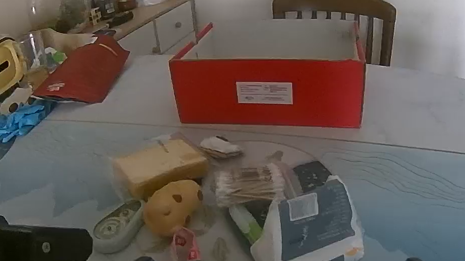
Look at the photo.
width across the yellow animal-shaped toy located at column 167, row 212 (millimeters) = 45
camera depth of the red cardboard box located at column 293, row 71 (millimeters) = 490
